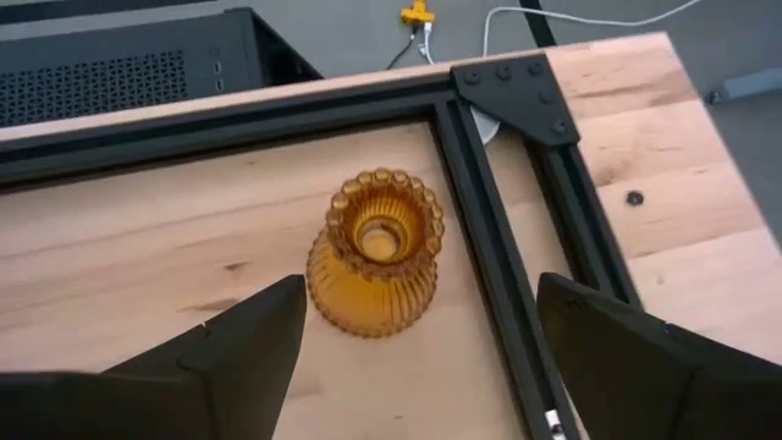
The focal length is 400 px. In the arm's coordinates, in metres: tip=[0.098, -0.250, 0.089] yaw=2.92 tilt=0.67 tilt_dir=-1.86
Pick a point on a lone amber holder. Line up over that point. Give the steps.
Lone amber holder: at (373, 254)
Where the gripper would land: (401, 313)
Offset right in the picture: about -0.015 m
Offset up in the picture: about 0.015 m
Picture right, in the arm's axes = (cos(yaw), sin(yaw)) = (cos(2.92), sin(2.92)) = (-0.976, 0.220)
Picture up, in the arm's axes = (-sin(yaw), cos(yaw)) = (-0.220, -0.976)
Move = offset right * picture right + offset up * picture up = -0.015 * (-0.976, 0.220) + 0.015 * (-0.220, -0.976) = (0.011, -0.018) m
Target = tip + move = (0.098, -0.250) + (0.011, -0.018) = (0.109, -0.268) m
Length of the move = sqrt(0.011^2 + (-0.018)^2) = 0.021 m
Already lined up (within 0.02 m)? 0.021 >= 0.02, so no
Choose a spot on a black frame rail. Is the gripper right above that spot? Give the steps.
Black frame rail: at (489, 262)
Where the gripper would land: (401, 313)
Offset right in the picture: about 0.045 m
Offset up in the picture: about 0.027 m
Picture right, in the arm's axes = (cos(yaw), sin(yaw)) = (cos(2.92), sin(2.92)) = (-0.976, 0.220)
Picture up, in the arm's axes = (-sin(yaw), cos(yaw)) = (-0.220, -0.976)
Move = offset right * picture right + offset up * picture up = 0.045 * (-0.976, 0.220) + 0.027 * (-0.220, -0.976) = (-0.050, -0.016) m
Target = tip + move = (0.098, -0.250) + (-0.050, -0.016) = (0.048, -0.266) m
Length of the move = sqrt((-0.050)^2 + (-0.016)^2) = 0.052 m
Lined up (within 0.02 m)? 0.052 >= 0.02, so no
